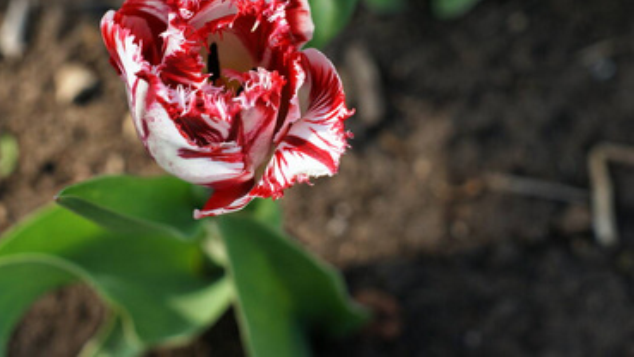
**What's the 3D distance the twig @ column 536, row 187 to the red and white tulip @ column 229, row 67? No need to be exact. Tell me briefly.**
Just about 8 inches.

